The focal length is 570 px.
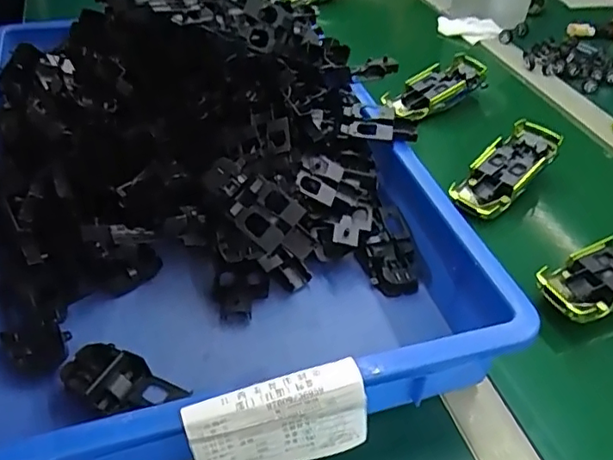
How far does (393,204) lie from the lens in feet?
1.65

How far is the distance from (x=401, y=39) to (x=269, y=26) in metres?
1.12

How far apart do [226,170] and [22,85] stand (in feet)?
0.90

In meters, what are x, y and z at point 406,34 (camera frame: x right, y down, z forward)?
(0.277, -0.538, 1.575)

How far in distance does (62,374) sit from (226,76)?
11.64 inches

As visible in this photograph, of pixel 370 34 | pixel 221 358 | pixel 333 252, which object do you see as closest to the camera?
pixel 221 358

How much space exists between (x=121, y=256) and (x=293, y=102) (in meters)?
0.20

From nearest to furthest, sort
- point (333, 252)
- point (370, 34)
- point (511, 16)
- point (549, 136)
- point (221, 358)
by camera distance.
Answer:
point (221, 358) < point (333, 252) < point (549, 136) < point (511, 16) < point (370, 34)

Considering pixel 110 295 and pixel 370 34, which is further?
pixel 370 34

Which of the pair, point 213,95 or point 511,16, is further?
point 511,16

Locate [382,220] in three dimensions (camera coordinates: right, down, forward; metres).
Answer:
(0.067, -0.009, 0.500)

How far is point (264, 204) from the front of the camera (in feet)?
1.43

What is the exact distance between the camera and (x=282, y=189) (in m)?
0.44

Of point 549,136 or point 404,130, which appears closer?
point 404,130

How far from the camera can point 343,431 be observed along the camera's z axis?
0.34 m

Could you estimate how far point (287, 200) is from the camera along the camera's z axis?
1.424 ft

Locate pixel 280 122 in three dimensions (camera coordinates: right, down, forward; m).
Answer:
(-0.022, -0.089, 0.472)

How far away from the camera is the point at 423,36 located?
1579mm

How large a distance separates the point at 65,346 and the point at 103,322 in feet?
0.12

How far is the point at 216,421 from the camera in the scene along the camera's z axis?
1.001 ft

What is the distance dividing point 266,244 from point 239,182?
0.06 metres

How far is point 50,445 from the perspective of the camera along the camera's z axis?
28.6 centimetres

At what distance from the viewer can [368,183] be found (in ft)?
1.65
